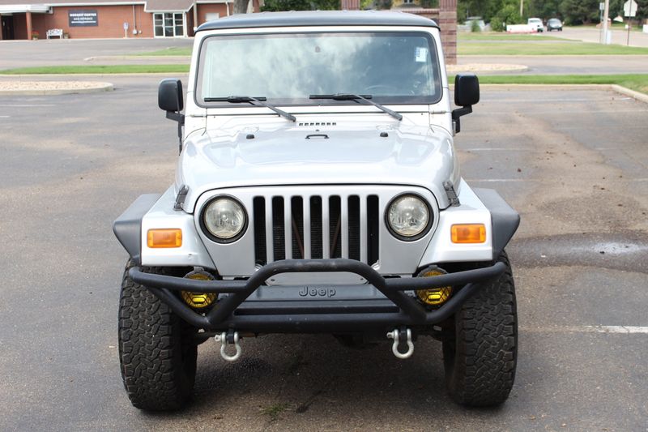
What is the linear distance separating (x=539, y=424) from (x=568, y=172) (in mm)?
7270

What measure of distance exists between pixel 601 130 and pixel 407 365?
1110 centimetres

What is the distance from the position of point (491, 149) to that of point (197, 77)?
8341 mm

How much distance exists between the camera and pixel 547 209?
884cm

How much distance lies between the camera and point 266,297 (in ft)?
12.3

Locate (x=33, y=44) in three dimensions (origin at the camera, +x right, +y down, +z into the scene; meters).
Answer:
(-19.32, -11.42, 58.09)

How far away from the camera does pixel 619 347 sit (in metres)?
5.11

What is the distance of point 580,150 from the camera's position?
41.9ft

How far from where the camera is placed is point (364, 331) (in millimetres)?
3805

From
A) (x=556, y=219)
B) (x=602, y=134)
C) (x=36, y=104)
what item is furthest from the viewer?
(x=36, y=104)

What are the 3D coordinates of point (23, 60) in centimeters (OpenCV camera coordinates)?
(-1325, -685, 3844)

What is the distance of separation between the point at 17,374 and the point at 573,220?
5.45m

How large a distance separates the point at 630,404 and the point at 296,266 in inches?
75.9

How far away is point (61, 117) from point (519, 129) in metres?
8.89

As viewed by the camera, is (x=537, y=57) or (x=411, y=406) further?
(x=537, y=57)

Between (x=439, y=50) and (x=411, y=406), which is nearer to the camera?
(x=411, y=406)

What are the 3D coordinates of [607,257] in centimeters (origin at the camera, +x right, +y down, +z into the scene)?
(230, 33, 707)

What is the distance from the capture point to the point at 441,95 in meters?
5.18

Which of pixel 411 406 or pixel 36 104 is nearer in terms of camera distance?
pixel 411 406

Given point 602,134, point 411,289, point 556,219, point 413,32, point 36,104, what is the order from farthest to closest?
point 36,104 > point 602,134 > point 556,219 > point 413,32 > point 411,289

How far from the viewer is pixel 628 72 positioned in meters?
27.0

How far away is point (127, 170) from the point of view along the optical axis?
11.3 meters

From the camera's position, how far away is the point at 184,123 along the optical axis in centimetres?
539
